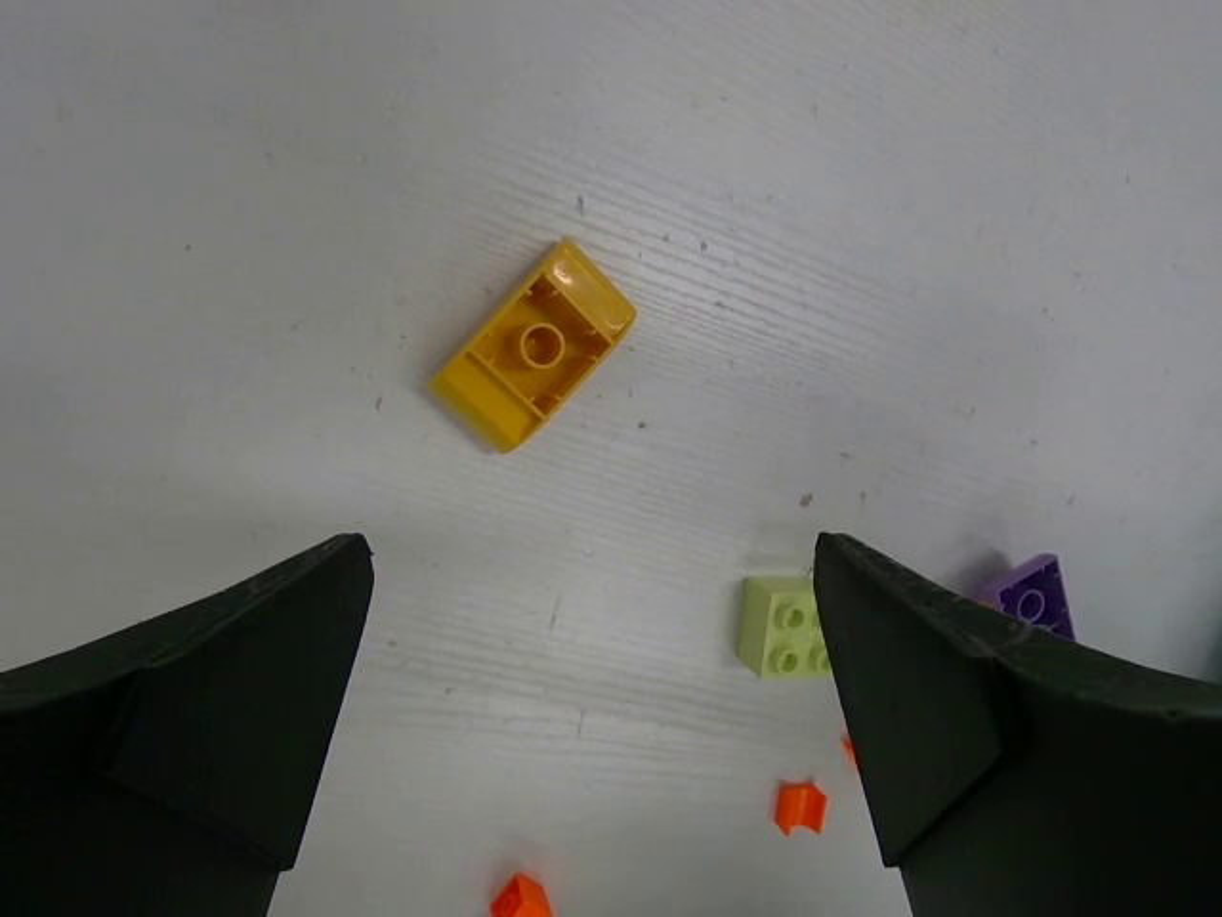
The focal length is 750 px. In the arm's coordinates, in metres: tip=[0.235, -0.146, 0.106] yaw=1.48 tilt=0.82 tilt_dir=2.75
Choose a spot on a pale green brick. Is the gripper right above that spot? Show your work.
Pale green brick: pixel (778, 625)
Spot straight below the gripper: (507, 486)
Offset right in the picture ≈ 0.090 m
Offset up in the picture ≈ -0.050 m
Picture right, in the arm's axes = (cos(yaw), sin(yaw)) = (cos(1.48), sin(1.48)) = (0.091, 0.996)
Picture up, in the arm's axes = (-sin(yaw), cos(yaw)) = (-0.996, 0.091)
Move = offset right × picture right + offset up × picture up = 0.090 × (0.091, 0.996) + (-0.050) × (-0.996, 0.091) = (0.058, 0.085) m
New position = tip + move = (0.235, -0.146) + (0.058, 0.085) = (0.293, -0.061) m
Length of the move = √(0.058² + 0.085²) = 0.103 m
Lined up (within 0.02 m)? 0.103 ≥ 0.02, so no
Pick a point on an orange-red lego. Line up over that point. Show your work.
Orange-red lego: pixel (799, 801)
Spot straight below the gripper: (507, 486)
Offset right in the picture ≈ 0.111 m
Offset up in the picture ≈ -0.130 m
Picture right, in the arm's axes = (cos(yaw), sin(yaw)) = (cos(1.48), sin(1.48)) = (0.091, 0.996)
Picture up, in the arm's axes = (-sin(yaw), cos(yaw)) = (-0.996, 0.091)
Move = offset right × picture right + offset up × picture up = 0.111 × (0.091, 0.996) + (-0.130) × (-0.996, 0.091) = (0.140, 0.099) m
New position = tip + move = (0.235, -0.146) + (0.140, 0.099) = (0.375, -0.047) m
Length of the move = √(0.140² + 0.099²) = 0.171 m
Already lined up (within 0.02 m)? 0.171 ≥ 0.02, so no
